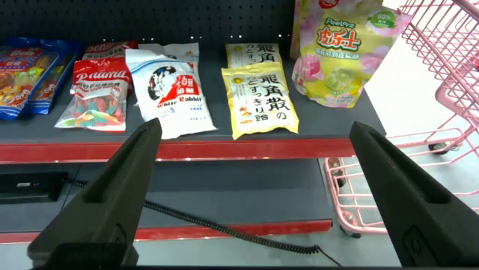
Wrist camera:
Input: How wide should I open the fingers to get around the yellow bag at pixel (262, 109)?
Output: 4.7 inches
